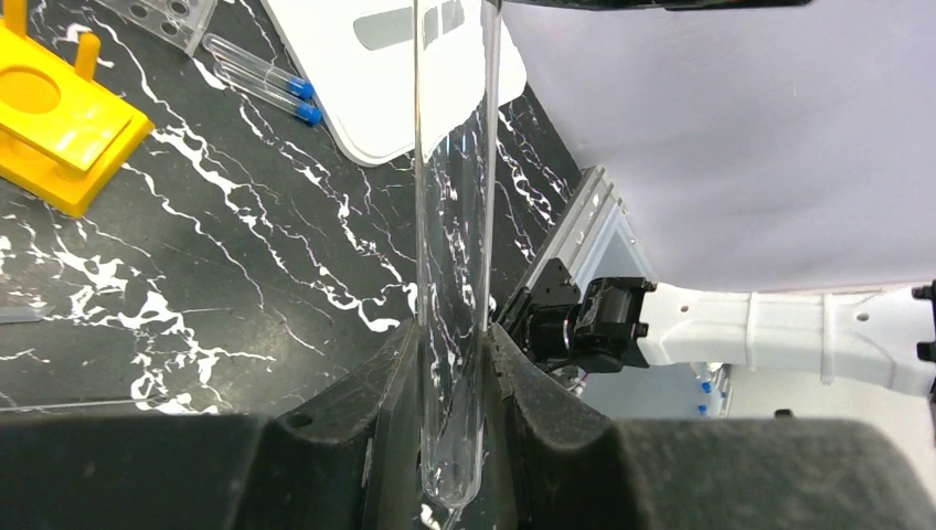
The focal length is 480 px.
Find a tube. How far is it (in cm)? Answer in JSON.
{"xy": [456, 24], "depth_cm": 9.0}
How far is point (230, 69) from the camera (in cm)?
35.7
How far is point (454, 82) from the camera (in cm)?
9.1
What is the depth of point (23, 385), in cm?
26.1
